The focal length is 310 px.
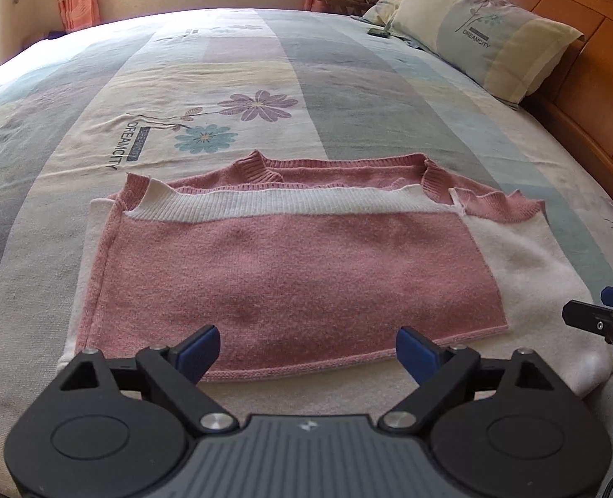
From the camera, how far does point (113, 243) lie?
20.3cm

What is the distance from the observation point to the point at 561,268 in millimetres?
256

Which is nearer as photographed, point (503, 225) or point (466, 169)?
point (503, 225)

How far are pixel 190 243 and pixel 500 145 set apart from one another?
0.533m

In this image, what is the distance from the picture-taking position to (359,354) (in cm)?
18.4

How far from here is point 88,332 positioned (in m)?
0.155

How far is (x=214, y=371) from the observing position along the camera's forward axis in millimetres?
165

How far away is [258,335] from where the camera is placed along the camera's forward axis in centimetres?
18.0

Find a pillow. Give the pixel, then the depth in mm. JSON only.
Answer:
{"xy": [483, 33], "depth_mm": 626}

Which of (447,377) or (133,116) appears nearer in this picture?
(447,377)

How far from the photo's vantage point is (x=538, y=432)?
0.047 metres

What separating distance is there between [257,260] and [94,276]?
0.115 m

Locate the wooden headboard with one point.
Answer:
(595, 74)

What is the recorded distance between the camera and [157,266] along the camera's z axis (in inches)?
7.94

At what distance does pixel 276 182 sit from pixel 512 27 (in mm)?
838

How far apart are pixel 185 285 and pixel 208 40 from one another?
0.694m

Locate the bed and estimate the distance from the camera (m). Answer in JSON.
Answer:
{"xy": [353, 99], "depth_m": 0.453}

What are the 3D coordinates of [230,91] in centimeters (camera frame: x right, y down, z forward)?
(-11.6, -24.1, 43.0)

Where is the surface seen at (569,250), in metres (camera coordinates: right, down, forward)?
(0.353, -0.002, 0.315)

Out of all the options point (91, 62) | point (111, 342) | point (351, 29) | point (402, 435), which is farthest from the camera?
point (351, 29)
